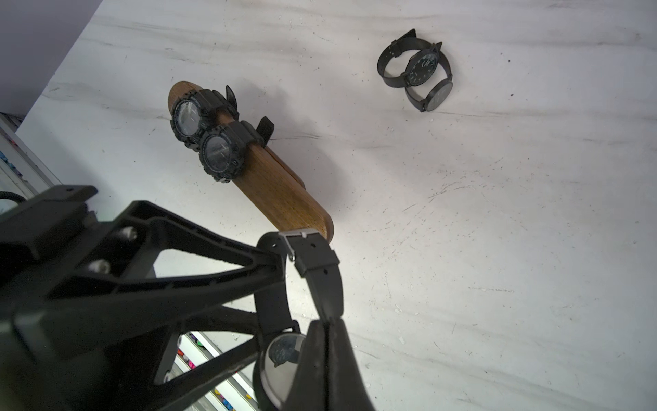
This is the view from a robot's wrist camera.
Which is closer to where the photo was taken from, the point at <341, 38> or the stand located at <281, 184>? The stand located at <281, 184>
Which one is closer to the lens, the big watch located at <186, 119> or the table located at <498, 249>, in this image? The big watch
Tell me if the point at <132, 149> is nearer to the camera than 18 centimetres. No
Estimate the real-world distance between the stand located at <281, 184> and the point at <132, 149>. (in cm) ~30 centimetres
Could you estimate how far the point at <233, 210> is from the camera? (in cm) ~35 centimetres
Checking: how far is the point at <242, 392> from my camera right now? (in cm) ~33 centimetres
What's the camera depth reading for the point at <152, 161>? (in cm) ~37 centimetres
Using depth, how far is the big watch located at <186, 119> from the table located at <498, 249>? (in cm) ~41 centimetres
